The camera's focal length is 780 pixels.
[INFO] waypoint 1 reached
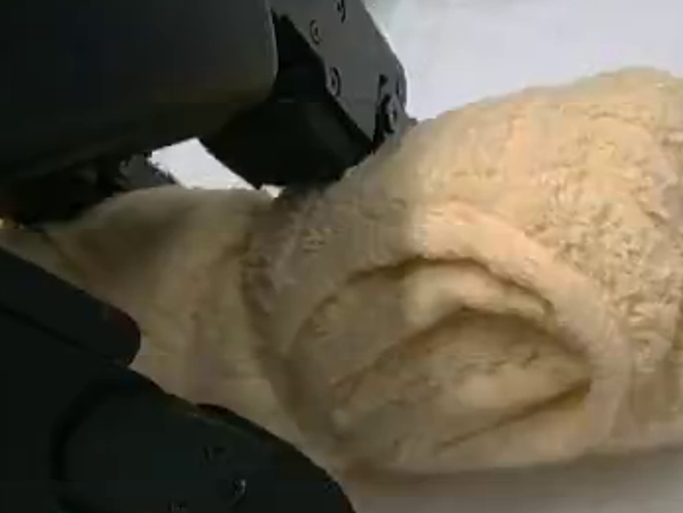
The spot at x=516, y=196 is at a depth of 4.1 in.
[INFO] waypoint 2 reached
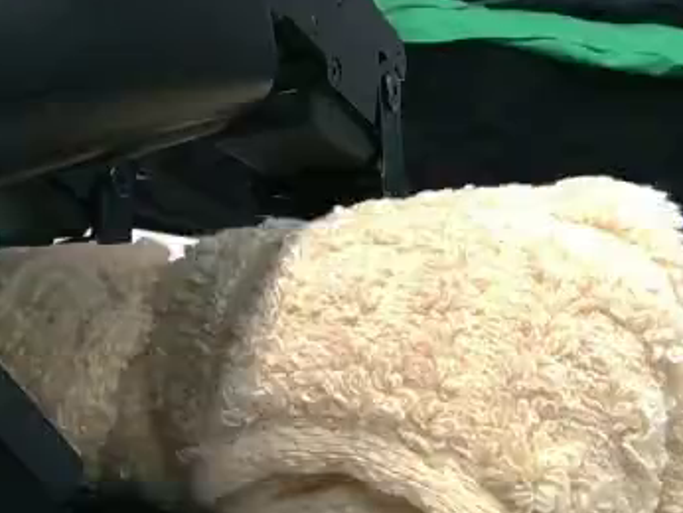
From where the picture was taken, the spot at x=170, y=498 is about 3.7 in away.
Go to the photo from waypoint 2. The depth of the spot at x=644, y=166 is 28.9 in.
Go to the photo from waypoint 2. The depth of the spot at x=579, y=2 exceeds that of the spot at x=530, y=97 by 7.2 in.
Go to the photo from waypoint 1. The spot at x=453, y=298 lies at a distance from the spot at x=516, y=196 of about 0.6 in.
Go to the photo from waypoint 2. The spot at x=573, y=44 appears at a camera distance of 28.6 in.
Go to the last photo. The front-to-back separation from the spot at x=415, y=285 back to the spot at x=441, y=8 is 26.8 in.
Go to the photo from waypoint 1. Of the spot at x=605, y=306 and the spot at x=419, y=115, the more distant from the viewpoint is the spot at x=419, y=115.
